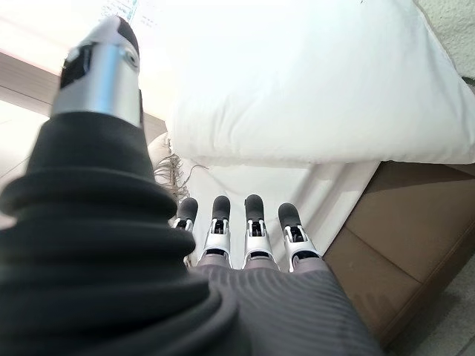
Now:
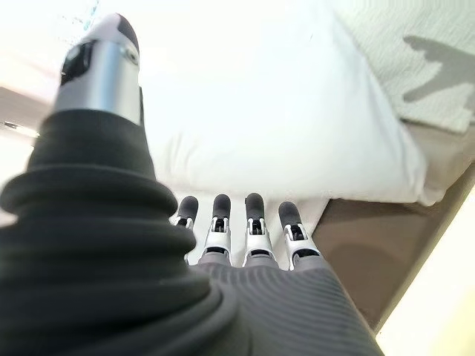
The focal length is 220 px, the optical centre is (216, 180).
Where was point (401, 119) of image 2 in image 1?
[463, 77]
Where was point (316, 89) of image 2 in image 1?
[371, 46]
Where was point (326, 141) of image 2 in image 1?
[380, 100]
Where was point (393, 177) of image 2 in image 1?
[452, 136]
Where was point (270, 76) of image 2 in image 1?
[320, 38]
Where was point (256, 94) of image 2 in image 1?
[305, 57]
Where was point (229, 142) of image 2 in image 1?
[275, 108]
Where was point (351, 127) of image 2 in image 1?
[408, 84]
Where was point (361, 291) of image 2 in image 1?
[408, 259]
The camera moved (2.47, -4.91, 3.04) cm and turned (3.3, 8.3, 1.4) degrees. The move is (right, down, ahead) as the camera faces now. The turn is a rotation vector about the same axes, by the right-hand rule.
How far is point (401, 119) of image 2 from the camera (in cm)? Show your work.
Match in image 1: (463, 77)
Lens distortion: too large to triangulate
Estimated depth ≈ 37.4 cm
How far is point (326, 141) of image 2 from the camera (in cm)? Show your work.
Match in image 1: (380, 100)
Lens distortion: small
With the camera's turn undone = (380, 100) rotated by (-3.3, -8.3, -1.4) degrees = (331, 117)
Shift in y = 117 − 141 = -24 px
Pixels from centre = 117 − 180 = -63 px
Depth = (focal length × move down − pixels from centre × move ahead) ÷ shift = (220 × (-4.91) − (-63) × 3.04) ÷ (-24) = (-1080.2 − (-191.52)) ÷ (-24) = -888.68 ÷ (-24) = 37.0 cm
